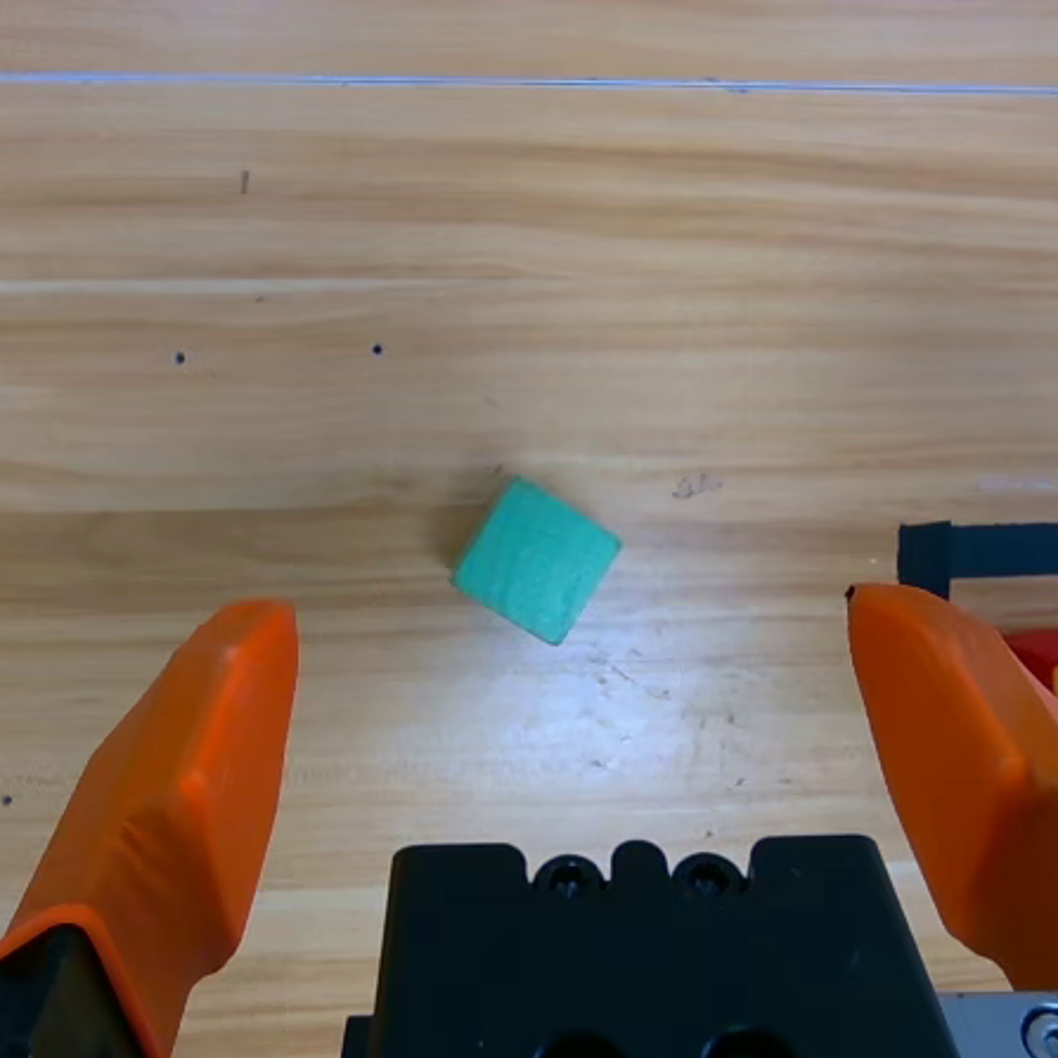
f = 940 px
From the lens, the tape square is about 346 mm away.
Edge to edge, the green cube spans 40 mm.
Between the tape square at (1021,550) and the green cube at (540,559), the distance is 189 mm.
The z-distance from the camera to the green cube is 293 mm.
